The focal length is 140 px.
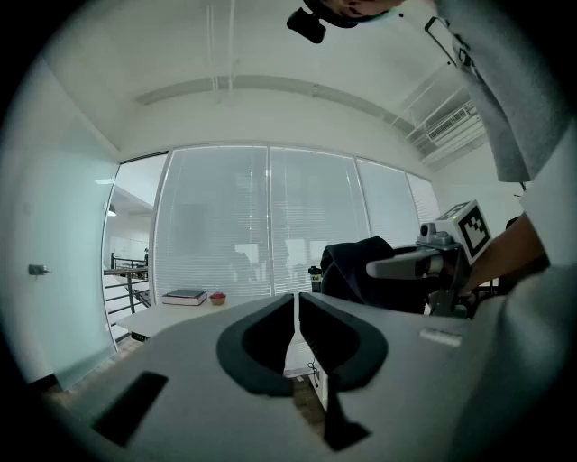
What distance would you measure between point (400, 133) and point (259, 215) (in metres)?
3.64

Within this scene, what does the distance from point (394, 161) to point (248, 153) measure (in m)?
2.35

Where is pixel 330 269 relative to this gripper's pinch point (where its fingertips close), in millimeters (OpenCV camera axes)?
(52, 9, 90)

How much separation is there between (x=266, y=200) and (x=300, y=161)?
0.63 metres

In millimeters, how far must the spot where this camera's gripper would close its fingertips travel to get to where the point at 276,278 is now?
1101

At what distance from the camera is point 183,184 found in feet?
3.65

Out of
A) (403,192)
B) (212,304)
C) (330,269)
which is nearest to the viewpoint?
(330,269)

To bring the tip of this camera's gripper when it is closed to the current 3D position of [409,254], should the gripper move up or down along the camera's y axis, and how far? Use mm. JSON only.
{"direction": "up", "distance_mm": 22}

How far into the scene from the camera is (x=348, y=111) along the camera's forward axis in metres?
1.93

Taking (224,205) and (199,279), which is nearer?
(199,279)

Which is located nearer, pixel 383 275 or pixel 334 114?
pixel 383 275

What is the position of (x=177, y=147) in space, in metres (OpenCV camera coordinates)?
(-1.318, -0.941, 1.151)

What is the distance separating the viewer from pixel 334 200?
1435 mm

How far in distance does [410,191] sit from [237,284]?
2.79 meters

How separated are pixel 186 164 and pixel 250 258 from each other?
1213mm

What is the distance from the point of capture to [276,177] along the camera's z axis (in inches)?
52.99

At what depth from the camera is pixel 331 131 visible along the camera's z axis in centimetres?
167.6

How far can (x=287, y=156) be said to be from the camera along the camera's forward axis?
1.43m

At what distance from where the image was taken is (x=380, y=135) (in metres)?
1.96

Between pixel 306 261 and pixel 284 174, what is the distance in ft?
2.99

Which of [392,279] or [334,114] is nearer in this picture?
[392,279]

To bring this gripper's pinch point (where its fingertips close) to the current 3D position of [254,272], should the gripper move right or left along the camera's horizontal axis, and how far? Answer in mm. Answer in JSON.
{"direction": "left", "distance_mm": 322}

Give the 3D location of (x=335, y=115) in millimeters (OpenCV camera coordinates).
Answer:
(739, -1895, 1807)

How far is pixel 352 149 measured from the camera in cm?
167.7

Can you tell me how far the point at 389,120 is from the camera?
209.0 cm

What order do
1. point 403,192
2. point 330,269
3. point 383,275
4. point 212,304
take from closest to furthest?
1. point 383,275
2. point 330,269
3. point 212,304
4. point 403,192

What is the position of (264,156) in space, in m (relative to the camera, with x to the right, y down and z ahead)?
(-0.292, -0.792, 1.367)
